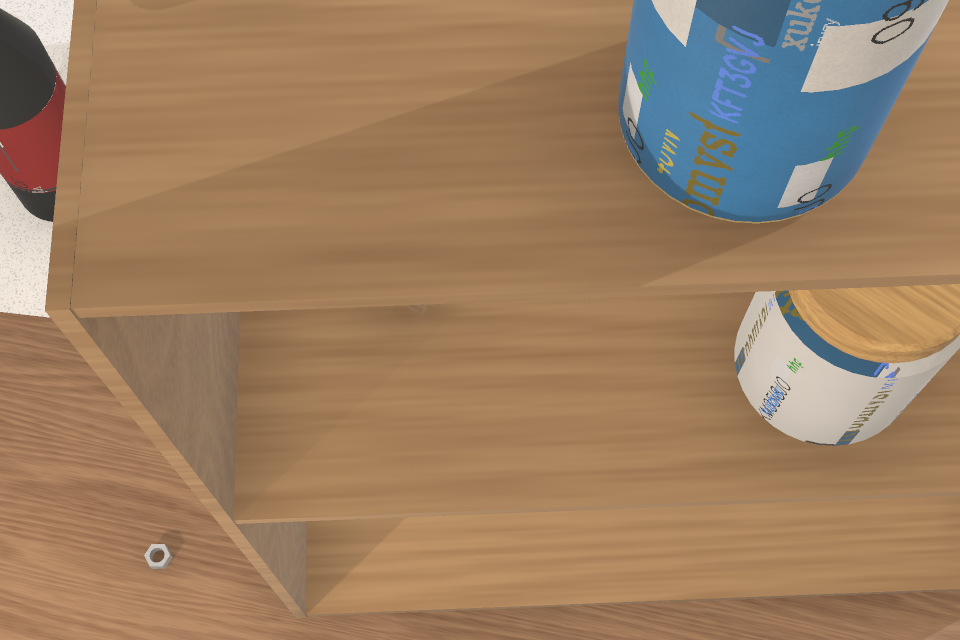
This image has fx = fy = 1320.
measured depth of the nut at (151, 553):
75.6 centimeters.
Euclidean distance the nut at (151, 553) to point (544, 567):
22.5 centimeters.
point (496, 105) distance to camera:
35.1 centimeters.
camera-to-point (658, 8) distance:
28.2 centimeters.
